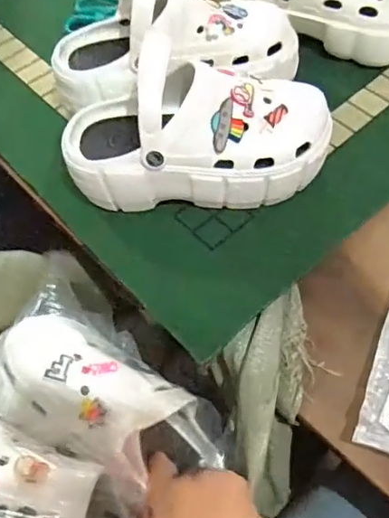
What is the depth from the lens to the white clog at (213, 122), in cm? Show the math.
Opposite edges: (63, 131), (332, 131)
Physical span across the view ≈ 25.1 cm
Span in the image = 332 − 63 = 269 px
Focal length ≈ 530 px
Distance from the camera = focal length × physical span / span in the image = 530 × 25.1 / 269 = 49.5 cm
